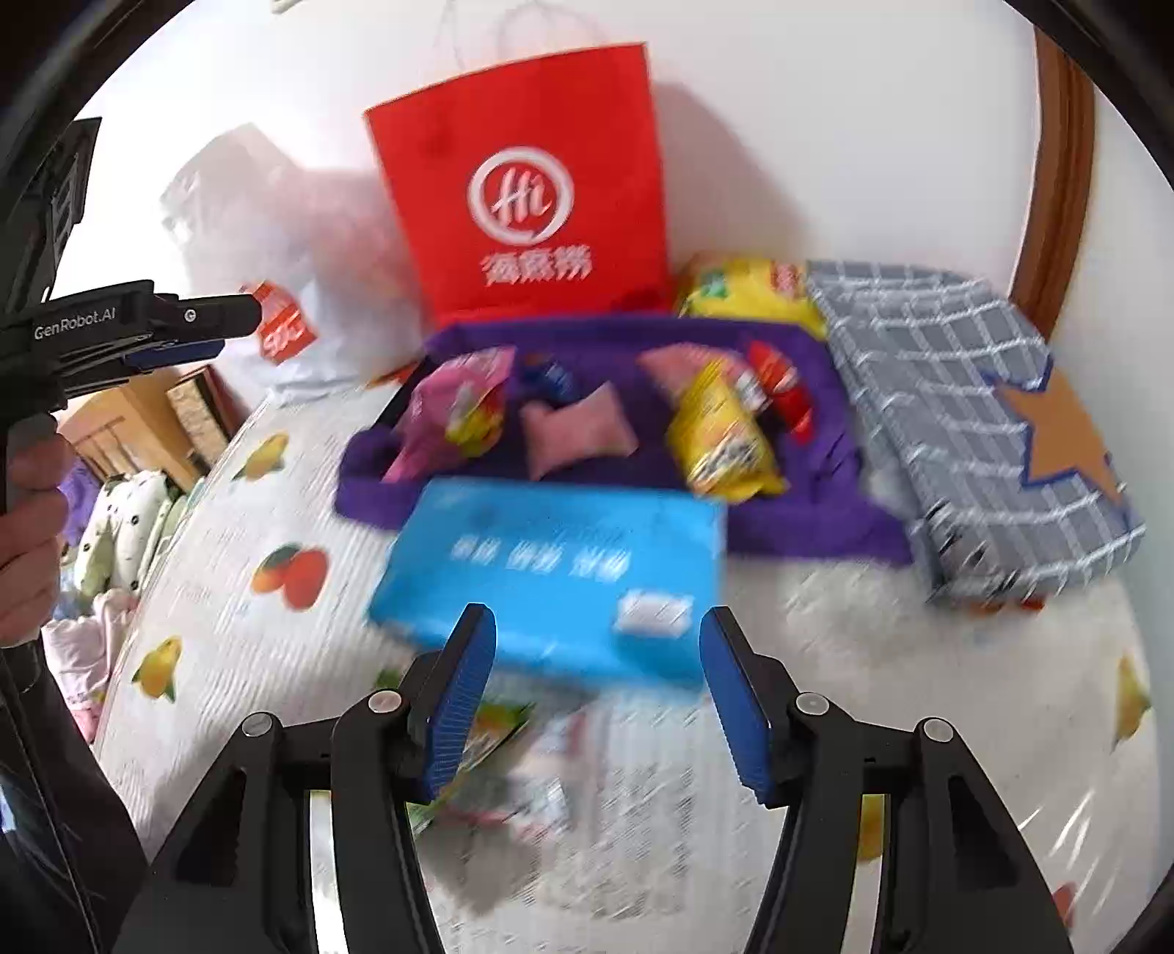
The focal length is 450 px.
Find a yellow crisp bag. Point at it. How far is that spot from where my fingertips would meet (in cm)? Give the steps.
Where the fingertips would meet: pixel (601, 623), depth ≈ 12.9 cm
Yellow crisp bag: pixel (723, 455), depth ≈ 24.0 cm
Ahead = object depth - fingertip depth = 24.0 - 12.9 = 11.1 cm
Right of the fingertips ≈ 6.8 cm
Down from the fingertips ≈ -6.1 cm
Total distance = √(ahead² + right² + down²) = √(11.1² + 6.8² + (-6.1)²) = 14.4 cm
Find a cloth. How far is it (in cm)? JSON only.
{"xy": [943, 365], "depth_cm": 29.3}
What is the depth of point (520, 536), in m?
0.20
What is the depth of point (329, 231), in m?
0.31
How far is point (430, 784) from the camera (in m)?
0.06
